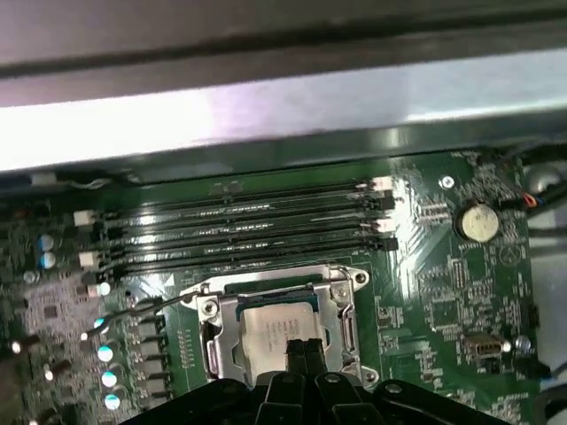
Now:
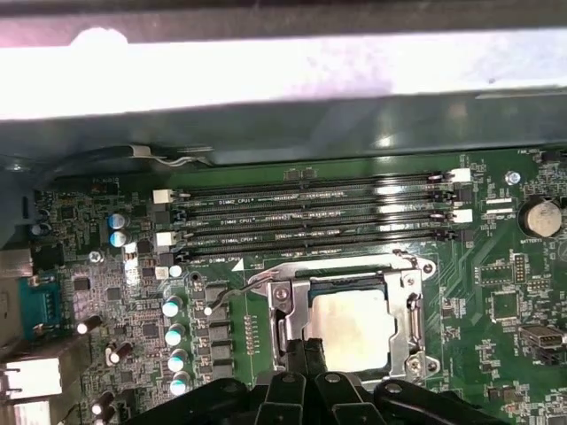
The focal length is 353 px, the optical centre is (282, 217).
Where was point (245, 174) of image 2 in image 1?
[171, 191]
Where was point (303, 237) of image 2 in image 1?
[231, 251]
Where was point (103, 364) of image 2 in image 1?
[43, 380]
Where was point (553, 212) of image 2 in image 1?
[488, 215]
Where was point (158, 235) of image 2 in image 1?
[81, 255]
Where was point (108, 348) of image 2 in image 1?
[46, 365]
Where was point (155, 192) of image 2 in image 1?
[75, 214]
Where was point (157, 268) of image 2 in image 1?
[89, 286]
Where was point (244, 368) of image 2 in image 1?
[180, 381]
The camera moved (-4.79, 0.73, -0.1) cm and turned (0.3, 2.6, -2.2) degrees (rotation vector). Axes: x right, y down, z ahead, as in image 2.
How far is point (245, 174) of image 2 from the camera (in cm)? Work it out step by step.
Match in image 1: (171, 191)
Lens distortion: small
Without the rotation = (171, 191) rotated by (-0.3, -2.6, 2.2) degrees = (154, 188)
Disparity in x = 154 − 245 = -91 px
Pixels from centre = 154 − 282 = -128 px
Depth = (focal length × move right − pixels from centre × move ahead) / disparity = (353 × (-4.79) − (-128) × (-0.1)) / (-91) = (-1690.87 − 12.8) / (-91) = -1703.67 / (-91) = 18.7 cm
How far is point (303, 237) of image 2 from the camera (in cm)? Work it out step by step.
Match in image 1: (231, 251)
Lens distortion: small
Without the rotation = (231, 251) rotated by (-0.3, -2.6, 2.2) degrees = (213, 251)
Disparity in x = 213 − 303 = -90 px
Pixels from centre = 213 − 282 = -69 px
Depth = (focal length × move right − pixels from centre × move ahead) / disparity = (353 × (-4.79) − (-69) × (-0.1)) / (-90) = (-1690.87 − 6.9) / (-90) = -1697.77 / (-90) = 18.9 cm
